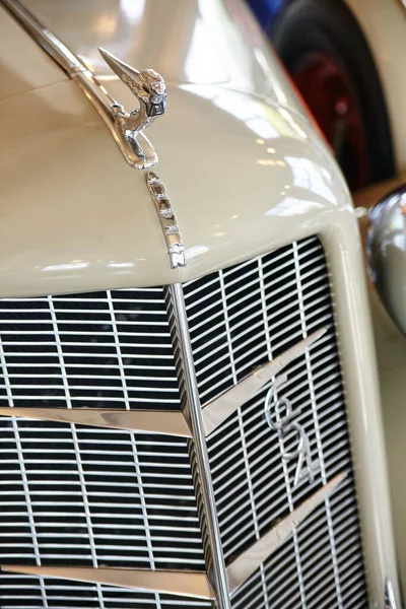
(1) How far into the scene is the grille emblem, counting from the camera?
[A] 1.6 m
[B] 1.1 m
[C] 2.5 m
Solution: [A]
